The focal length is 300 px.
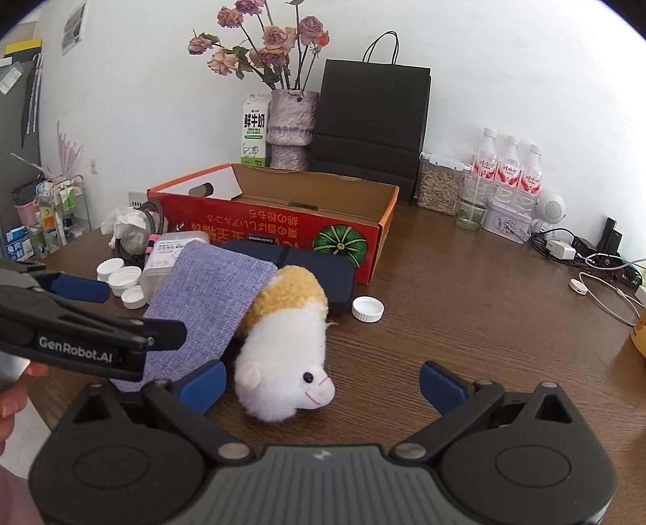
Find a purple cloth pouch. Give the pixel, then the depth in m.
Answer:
(210, 299), 0.212 m

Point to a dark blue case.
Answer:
(307, 263)

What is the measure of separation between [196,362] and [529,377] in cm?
28.6

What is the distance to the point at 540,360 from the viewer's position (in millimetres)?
249

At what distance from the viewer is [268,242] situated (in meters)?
0.31

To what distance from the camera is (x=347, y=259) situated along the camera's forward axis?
310 mm

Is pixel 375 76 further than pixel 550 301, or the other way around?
pixel 375 76

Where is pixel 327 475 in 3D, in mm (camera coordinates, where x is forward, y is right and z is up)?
(48, 1, -34)

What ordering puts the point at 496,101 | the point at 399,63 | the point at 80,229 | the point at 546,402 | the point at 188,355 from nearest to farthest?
the point at 546,402
the point at 188,355
the point at 496,101
the point at 399,63
the point at 80,229

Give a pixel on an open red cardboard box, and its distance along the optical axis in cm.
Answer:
[283,230], 32.7 cm

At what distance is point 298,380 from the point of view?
0.17m

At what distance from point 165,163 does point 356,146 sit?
32.31 inches

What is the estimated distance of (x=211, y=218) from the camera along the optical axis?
34.5 cm

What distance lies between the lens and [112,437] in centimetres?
5.0

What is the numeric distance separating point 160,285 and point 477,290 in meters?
0.37

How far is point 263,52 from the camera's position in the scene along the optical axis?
1.618 feet

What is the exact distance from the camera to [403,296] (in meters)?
0.33

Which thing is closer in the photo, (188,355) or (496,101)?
(188,355)

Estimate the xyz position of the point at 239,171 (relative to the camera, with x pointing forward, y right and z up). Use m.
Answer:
(0.543, -0.166, 0.238)

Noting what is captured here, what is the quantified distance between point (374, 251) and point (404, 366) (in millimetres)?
127
